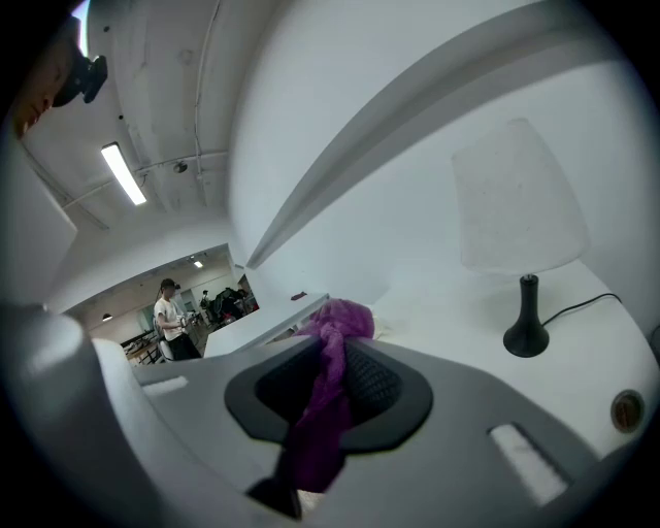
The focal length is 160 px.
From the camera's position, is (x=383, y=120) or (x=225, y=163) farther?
(x=225, y=163)

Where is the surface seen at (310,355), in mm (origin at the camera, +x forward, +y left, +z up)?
(92, 15, -63)

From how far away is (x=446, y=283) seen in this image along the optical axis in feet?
1.75

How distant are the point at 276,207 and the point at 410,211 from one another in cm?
89.3

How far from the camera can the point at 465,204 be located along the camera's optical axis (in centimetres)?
17.7

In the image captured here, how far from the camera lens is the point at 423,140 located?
424mm

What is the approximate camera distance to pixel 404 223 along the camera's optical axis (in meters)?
0.60

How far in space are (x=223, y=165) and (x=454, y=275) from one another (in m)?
3.12

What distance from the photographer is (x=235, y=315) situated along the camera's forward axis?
2.94 meters

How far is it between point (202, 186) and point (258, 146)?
2.10 metres

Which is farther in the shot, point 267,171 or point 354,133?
point 267,171

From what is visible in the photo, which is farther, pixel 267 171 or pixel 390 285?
pixel 267 171

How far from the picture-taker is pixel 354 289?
96.8cm

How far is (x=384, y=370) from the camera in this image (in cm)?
6.8

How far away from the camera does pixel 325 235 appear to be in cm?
100.3

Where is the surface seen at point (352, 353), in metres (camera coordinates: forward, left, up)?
(0.095, -0.013, -0.063)

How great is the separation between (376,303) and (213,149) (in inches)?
108.11
